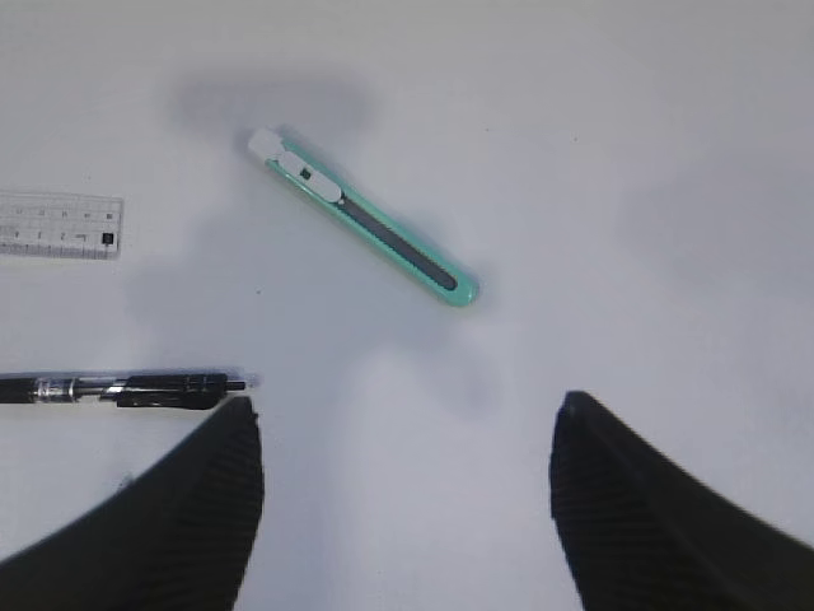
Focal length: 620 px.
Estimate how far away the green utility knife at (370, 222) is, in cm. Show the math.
Real size ≈ 12.7 cm
Edges: (255, 134), (471, 299)
Apparent size = √((471 − 255)² + (299 − 134)²) = 272 px
Distance = focal length × real size / apparent size = 620 × 12.7 / 272 = 28.9 cm
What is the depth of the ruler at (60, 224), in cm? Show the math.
Real size ≈ 3.0 cm
Edges: (59, 258), (62, 194)
Apparent size = √((62 − 59)² + (258 − 194)²) = 64 px
Distance = focal length × real size / apparent size = 620 × 3.0 / 64 = 29.1 cm
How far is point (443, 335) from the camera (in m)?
0.295
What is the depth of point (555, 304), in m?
0.298
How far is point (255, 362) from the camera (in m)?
0.292
